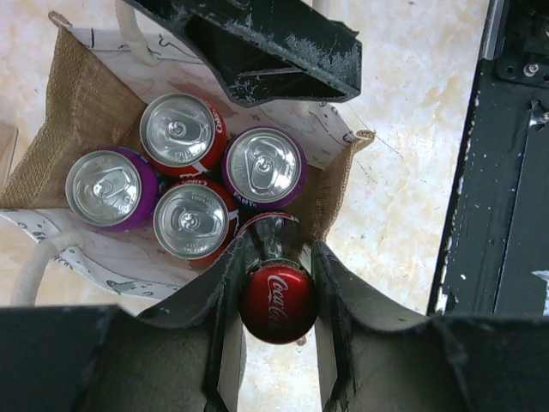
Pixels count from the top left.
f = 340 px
What distance is the point at column 7, row 245 from the camera at, in inches? Return JSON.
Answer: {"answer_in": 13.6}
Camera distance of the point at column 430, row 250, in inches? Return JSON.
Answer: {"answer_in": 14.2}
Along the viewing direction, how far away is the point at column 453, row 88, in inches? Return JSON.
Answer: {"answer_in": 14.4}
At what distance from the camera does the point at column 9, row 251 appear, in inches? Return JSON.
Answer: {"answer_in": 13.6}
Could you estimate how far the point at column 465, row 279 is from the camera, in inches? Return JSON.
Answer: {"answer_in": 14.2}
Measure how far the point at column 431, row 52 and the point at column 465, row 279 are from each other. Answer in inches. Return JSON.
Answer: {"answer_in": 9.9}
Report the point-to-point distance between the point at column 7, row 245 and the point at column 453, row 88. Answer in inches. Return JSON.
Answer: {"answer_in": 19.9}
